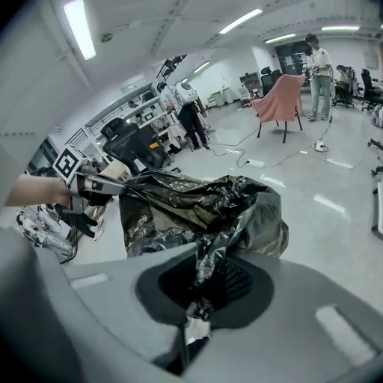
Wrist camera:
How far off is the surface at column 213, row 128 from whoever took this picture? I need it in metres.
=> Roughly 3.074 m from the viewpoint.
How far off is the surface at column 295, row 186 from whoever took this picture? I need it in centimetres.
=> Estimated at 75.8 cm.
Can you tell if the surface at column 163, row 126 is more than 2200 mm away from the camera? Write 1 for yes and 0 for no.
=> 1
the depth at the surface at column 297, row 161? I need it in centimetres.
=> Somewhere near 90.3 cm.
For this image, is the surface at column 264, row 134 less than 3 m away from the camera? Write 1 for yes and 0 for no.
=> 1
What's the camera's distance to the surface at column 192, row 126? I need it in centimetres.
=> It's about 201.6 cm away.
